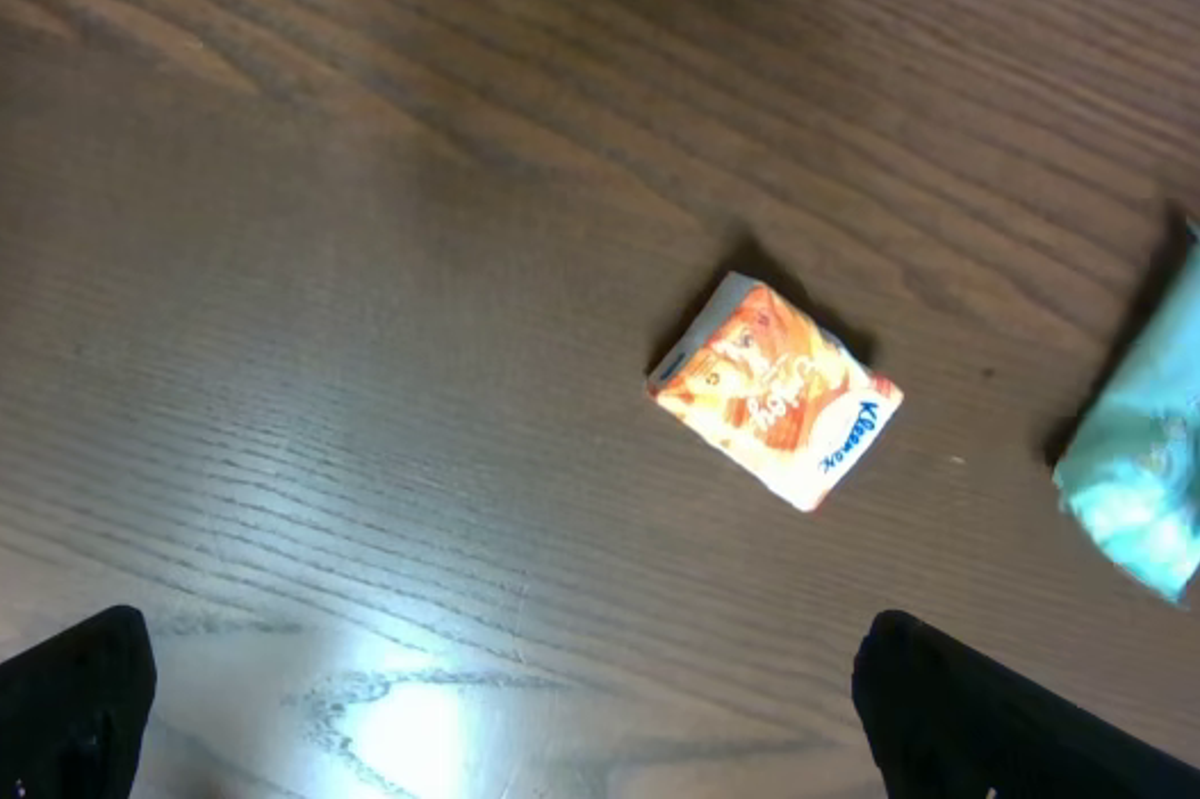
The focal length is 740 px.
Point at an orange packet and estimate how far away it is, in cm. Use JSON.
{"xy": [775, 390], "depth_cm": 24.7}
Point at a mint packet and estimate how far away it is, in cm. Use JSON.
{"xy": [1155, 449], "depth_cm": 27.9}
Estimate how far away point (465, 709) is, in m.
0.291
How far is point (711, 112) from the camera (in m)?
0.260
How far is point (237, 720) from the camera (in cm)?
28.5
